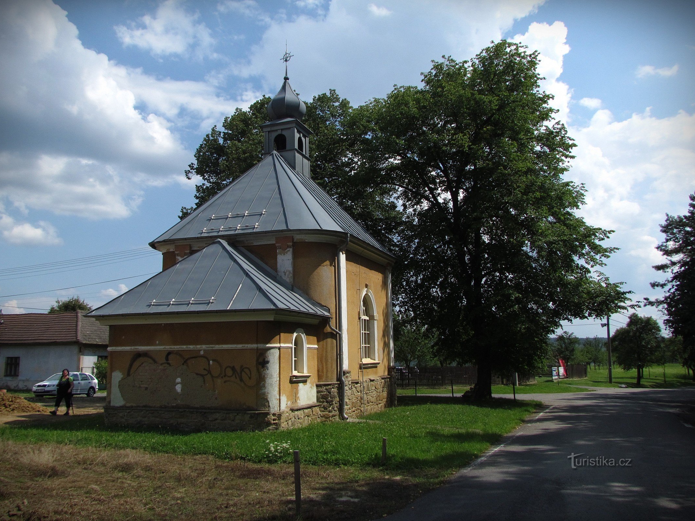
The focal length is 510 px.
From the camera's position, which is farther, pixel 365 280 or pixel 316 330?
pixel 365 280

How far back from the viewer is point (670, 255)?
21.7 metres

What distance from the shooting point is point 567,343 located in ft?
221

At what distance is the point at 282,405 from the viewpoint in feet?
42.3

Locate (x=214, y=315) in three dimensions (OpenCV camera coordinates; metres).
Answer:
(-3.33, 1.37, 12.91)

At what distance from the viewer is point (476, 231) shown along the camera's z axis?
2330 centimetres

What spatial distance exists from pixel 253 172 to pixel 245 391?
380 inches

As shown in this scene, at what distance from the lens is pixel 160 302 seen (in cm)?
1364

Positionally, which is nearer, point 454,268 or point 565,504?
point 565,504

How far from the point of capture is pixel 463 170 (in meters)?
23.3

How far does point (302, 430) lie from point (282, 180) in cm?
940

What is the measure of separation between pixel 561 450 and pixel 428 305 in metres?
13.7

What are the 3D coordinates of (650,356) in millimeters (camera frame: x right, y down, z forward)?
(27234, 8620, 46280)

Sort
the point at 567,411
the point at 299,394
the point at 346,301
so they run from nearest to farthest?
the point at 299,394 < the point at 346,301 < the point at 567,411

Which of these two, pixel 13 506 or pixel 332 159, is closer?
pixel 13 506

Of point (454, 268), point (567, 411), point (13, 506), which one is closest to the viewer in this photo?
point (13, 506)

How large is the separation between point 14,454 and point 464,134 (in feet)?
63.5

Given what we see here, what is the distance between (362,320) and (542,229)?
27.1ft

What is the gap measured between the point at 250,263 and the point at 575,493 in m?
10.3

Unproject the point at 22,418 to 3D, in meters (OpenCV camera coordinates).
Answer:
(-9.97, 4.86, 15.77)

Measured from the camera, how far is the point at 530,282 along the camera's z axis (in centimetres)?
2185

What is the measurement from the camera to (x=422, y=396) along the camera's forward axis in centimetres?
2819

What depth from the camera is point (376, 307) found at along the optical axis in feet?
64.4
